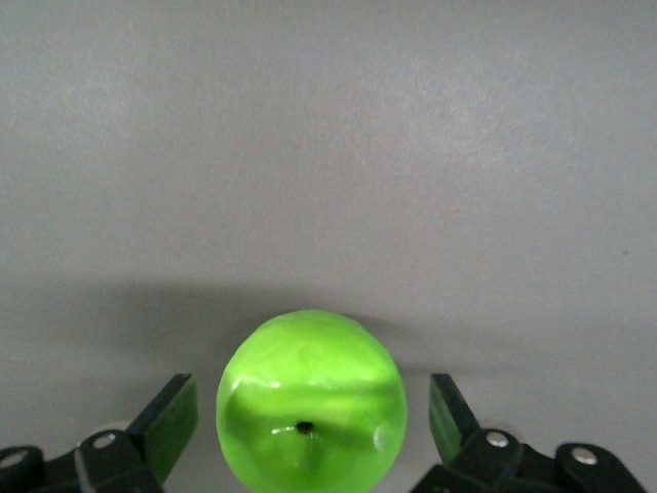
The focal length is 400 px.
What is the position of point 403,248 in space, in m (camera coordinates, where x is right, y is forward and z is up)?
(0.038, 0.208, 0.000)

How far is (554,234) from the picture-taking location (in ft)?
0.69

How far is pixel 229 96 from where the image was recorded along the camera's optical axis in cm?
20.1

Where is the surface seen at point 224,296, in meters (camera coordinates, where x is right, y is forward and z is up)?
(-0.056, 0.209, -0.025)

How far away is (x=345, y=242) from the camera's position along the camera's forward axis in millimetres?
208

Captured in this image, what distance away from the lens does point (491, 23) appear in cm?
20.0

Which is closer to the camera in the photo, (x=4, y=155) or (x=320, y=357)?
(x=320, y=357)

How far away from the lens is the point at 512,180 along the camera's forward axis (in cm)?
20.7

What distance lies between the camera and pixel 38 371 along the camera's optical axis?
0.21 metres

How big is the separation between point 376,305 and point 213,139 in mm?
121

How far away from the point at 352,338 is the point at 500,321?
9.8cm

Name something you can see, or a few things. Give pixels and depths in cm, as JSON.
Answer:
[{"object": "apple", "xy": [311, 401], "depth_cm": 14.3}]

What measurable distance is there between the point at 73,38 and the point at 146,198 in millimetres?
87

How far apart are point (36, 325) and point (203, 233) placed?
0.10m

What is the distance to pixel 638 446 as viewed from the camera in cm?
21.9

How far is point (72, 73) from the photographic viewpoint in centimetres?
19.9
